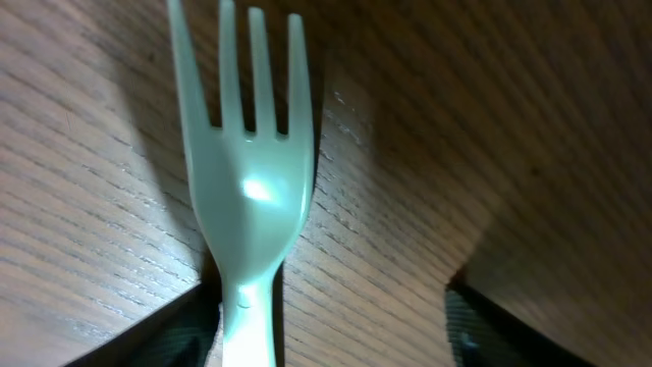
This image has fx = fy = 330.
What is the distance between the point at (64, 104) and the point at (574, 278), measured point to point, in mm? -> 135mm
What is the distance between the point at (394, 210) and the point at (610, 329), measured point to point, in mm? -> 93mm
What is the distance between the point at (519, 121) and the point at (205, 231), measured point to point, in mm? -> 72mm
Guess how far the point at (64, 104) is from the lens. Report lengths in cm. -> 6.6cm
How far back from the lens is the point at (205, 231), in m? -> 0.076m
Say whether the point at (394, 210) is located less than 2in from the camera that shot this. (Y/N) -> N
